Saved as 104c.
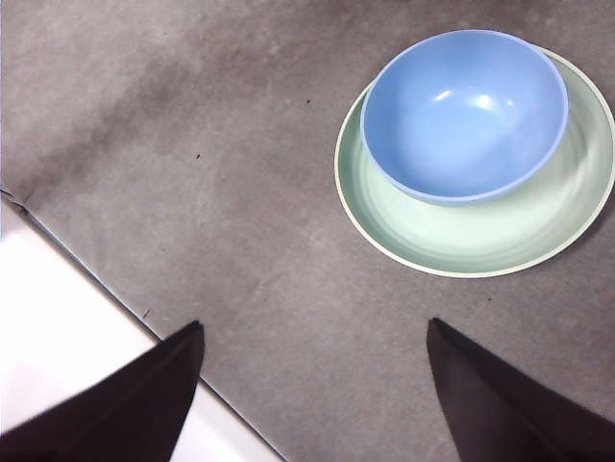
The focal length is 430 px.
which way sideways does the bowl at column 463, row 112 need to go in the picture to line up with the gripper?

left

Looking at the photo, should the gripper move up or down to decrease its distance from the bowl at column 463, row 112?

up

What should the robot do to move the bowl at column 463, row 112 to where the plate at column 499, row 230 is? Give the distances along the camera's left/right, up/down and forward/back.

right 0.013 m, down 0.099 m and back 0.042 m

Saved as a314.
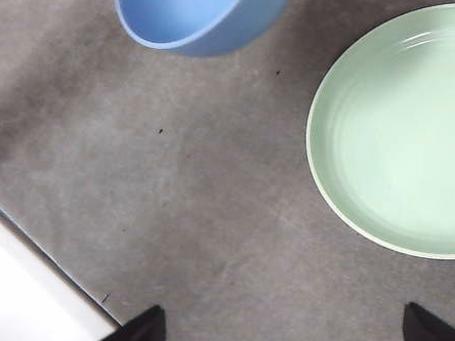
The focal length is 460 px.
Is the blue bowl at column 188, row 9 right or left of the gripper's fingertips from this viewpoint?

left

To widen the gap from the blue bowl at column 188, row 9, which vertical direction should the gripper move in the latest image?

down

